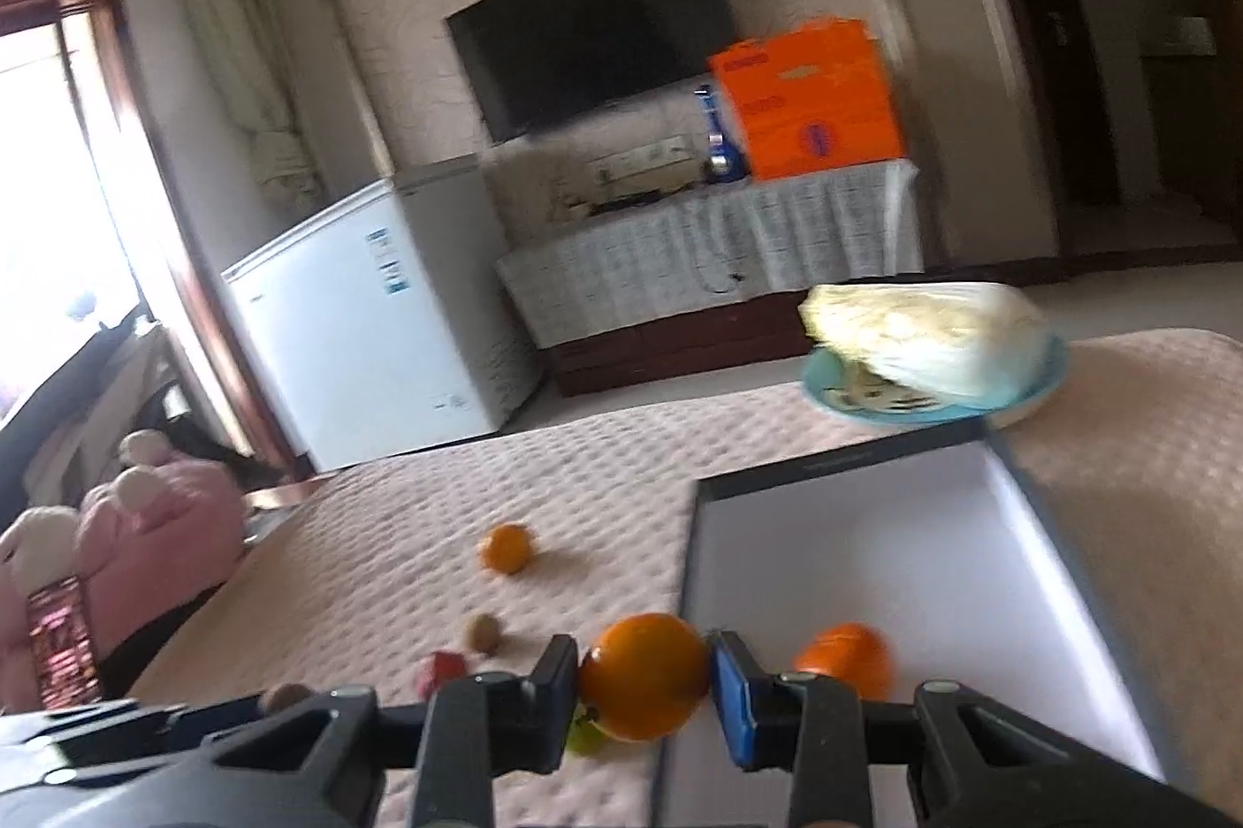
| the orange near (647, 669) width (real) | 3.0 centimeters. |
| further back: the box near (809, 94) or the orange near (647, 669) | The box. |
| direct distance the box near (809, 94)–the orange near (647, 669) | 165.9 centimeters. |
